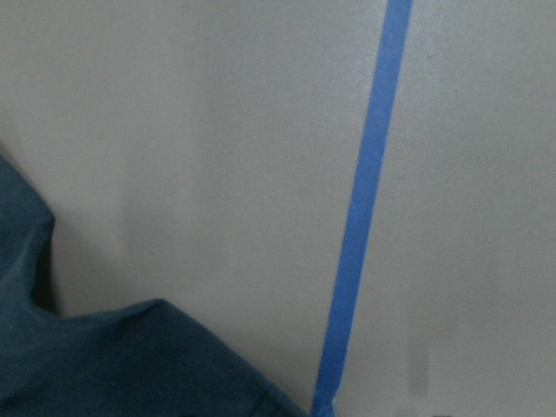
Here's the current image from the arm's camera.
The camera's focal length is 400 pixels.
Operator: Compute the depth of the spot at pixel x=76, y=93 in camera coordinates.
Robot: ~0.179 m
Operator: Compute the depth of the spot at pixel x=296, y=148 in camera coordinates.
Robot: ~0.171 m
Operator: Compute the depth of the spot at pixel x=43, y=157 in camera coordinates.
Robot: ~0.179 m
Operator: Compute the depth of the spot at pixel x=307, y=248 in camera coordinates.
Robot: ~0.170 m
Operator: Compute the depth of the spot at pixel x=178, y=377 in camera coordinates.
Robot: ~0.172 m
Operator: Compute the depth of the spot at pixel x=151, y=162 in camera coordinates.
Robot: ~0.176 m
